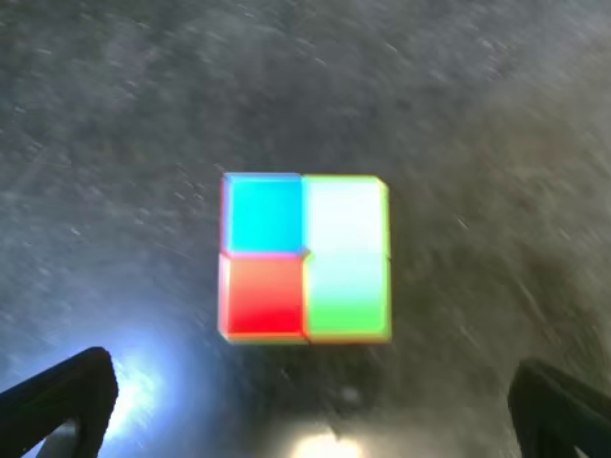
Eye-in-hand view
Which way, and how far, should the hand shift sideways to be centered on the colour cube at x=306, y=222?

0.4 cm to the left.

How far forward is the colour cube, measured from the fingertips along where the gripper points?
Options: 3.0 cm | 7.5 cm | 4.8 cm

4.8 cm

